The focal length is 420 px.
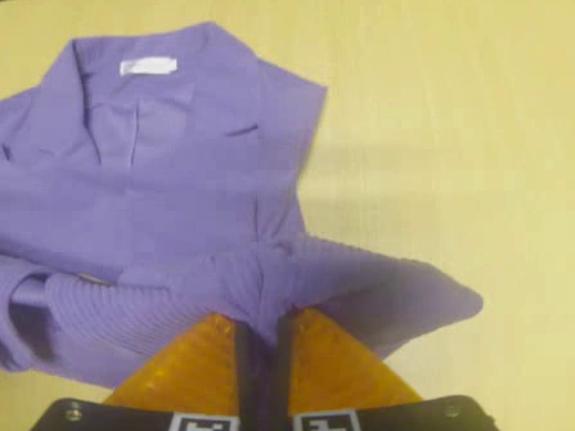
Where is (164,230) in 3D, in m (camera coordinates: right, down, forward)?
(-0.094, 0.016, 0.307)

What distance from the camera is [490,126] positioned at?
326mm

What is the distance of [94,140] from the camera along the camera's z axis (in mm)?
344

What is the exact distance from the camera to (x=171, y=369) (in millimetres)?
108

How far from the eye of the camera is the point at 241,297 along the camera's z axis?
152mm

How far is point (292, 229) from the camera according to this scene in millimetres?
294

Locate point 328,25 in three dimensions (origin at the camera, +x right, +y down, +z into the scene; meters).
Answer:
(0.045, -0.218, 0.378)

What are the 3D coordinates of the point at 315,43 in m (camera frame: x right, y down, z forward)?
(0.030, -0.190, 0.371)

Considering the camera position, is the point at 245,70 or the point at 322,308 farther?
the point at 245,70

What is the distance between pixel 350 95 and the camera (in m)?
0.347

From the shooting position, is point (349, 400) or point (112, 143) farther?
point (112, 143)

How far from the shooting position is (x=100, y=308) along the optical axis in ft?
0.514

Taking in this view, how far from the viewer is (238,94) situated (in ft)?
1.092

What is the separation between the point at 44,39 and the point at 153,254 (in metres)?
0.358

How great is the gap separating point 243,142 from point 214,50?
0.113m

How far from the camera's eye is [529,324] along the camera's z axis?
262 millimetres

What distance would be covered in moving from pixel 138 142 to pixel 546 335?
15.03 inches

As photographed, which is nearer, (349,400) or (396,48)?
(349,400)

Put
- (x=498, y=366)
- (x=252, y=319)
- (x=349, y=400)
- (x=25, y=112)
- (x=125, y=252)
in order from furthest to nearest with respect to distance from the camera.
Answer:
(x=25, y=112), (x=125, y=252), (x=498, y=366), (x=252, y=319), (x=349, y=400)

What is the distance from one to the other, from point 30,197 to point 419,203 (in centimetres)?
33.2

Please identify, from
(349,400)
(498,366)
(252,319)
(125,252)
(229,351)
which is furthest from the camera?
(125,252)

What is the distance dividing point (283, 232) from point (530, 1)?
42.3cm

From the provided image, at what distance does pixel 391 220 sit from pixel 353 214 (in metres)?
0.030
